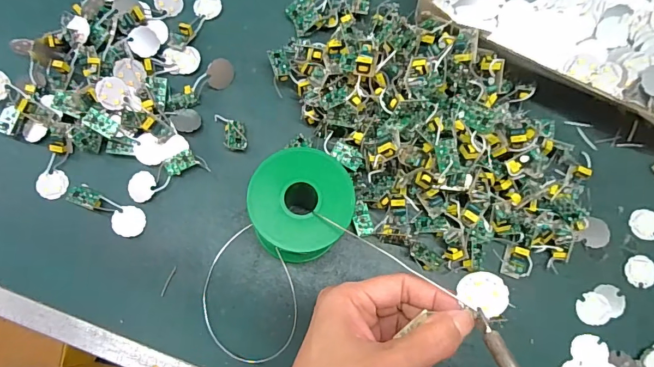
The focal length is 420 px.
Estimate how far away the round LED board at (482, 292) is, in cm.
22.3
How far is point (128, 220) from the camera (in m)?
0.336
